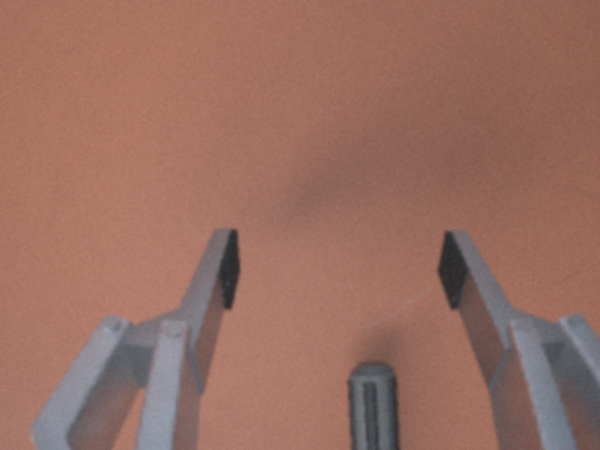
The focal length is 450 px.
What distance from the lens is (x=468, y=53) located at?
18.0cm

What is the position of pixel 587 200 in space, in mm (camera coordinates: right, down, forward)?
(131, -6, 177)

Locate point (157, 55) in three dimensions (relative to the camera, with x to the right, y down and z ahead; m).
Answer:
(-0.057, -0.065, 0.163)

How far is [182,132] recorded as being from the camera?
0.160m

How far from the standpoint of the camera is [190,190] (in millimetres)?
158

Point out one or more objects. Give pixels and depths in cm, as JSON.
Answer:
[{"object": "screwdriver", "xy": [376, 449], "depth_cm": 13.6}]

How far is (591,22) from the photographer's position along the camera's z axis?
19.4cm

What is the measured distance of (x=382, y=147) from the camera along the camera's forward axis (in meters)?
0.168

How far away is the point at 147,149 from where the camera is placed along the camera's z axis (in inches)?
6.20

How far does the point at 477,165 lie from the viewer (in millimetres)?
172

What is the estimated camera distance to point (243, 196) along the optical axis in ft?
0.524
